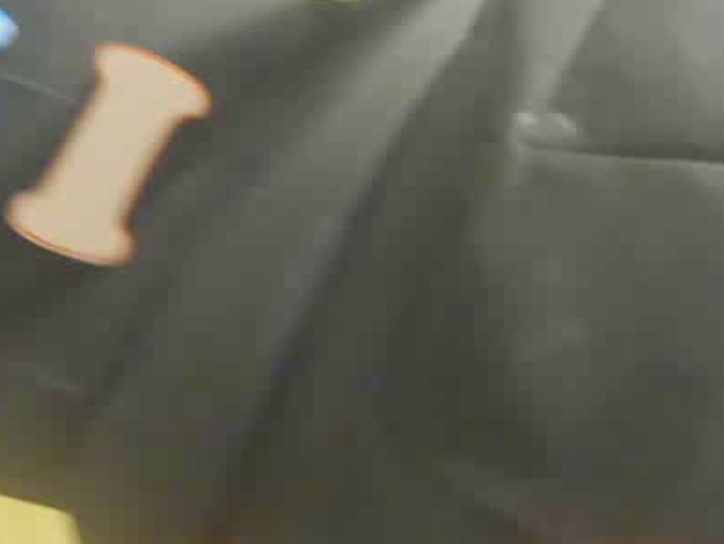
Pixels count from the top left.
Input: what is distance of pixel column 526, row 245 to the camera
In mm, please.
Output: ~672 mm
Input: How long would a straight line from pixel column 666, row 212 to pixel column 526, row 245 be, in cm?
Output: ~17.2 cm
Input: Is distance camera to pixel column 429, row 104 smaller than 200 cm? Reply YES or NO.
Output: YES
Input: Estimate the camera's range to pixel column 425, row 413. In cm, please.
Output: ~67.3 cm
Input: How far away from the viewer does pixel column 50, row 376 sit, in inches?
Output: ~28.3 in
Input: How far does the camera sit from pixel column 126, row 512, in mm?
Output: ~728 mm
